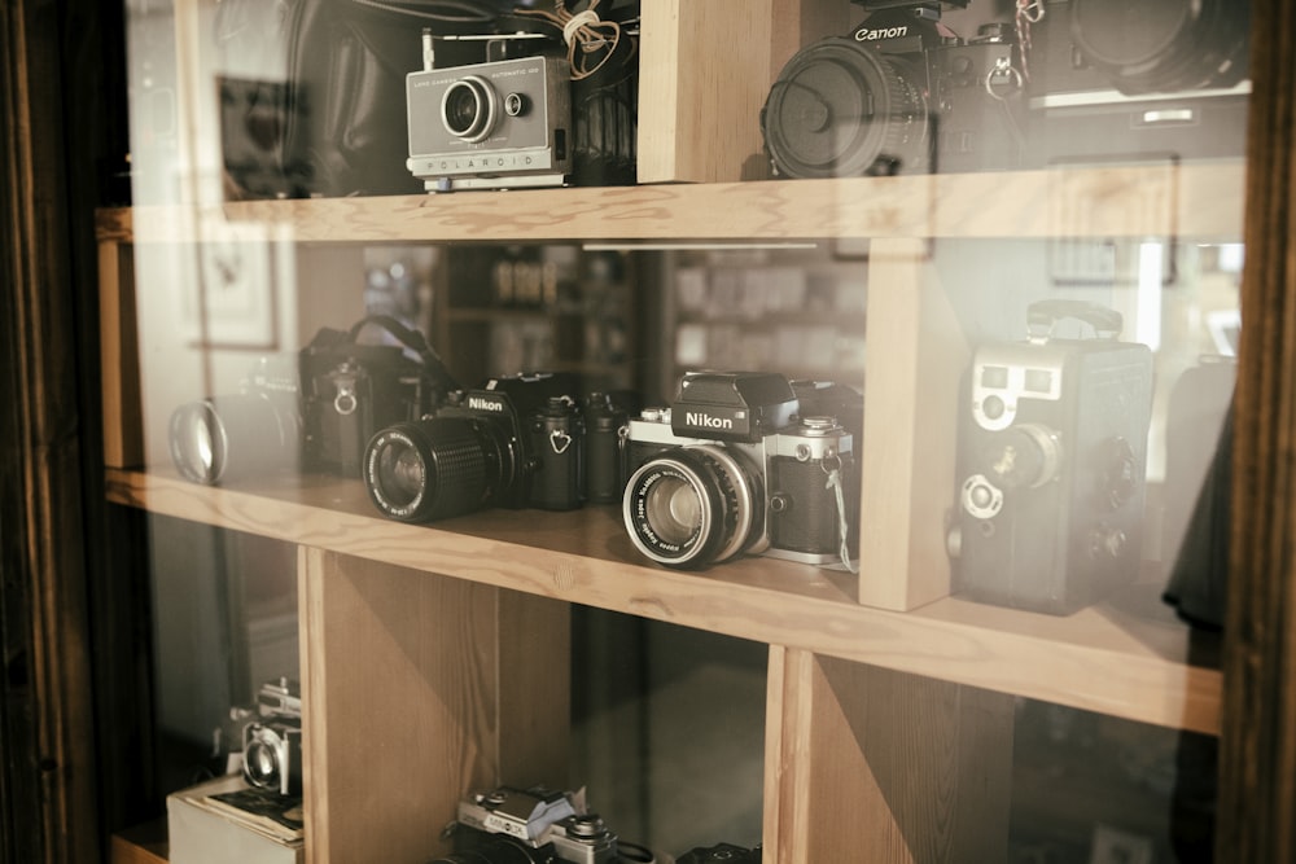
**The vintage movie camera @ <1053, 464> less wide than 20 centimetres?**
Yep

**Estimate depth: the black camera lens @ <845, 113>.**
105.2 centimetres

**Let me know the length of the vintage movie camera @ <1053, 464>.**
17.2 centimetres

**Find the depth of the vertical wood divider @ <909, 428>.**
100.9 centimetres

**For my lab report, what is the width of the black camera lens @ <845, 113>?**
7.9 centimetres

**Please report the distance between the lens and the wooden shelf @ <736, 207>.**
106.0 centimetres

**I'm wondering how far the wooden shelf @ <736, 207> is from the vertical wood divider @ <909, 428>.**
16.6 centimetres

